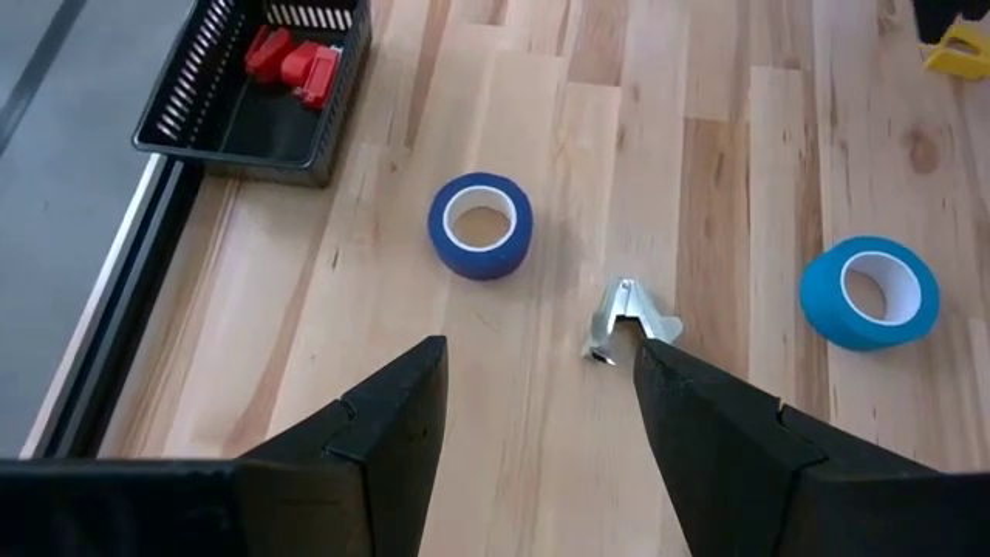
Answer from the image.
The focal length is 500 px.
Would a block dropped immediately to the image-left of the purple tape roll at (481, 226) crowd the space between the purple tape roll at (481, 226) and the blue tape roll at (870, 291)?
no

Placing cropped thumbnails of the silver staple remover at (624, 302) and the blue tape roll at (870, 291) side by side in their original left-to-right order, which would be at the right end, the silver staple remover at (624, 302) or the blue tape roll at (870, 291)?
the blue tape roll

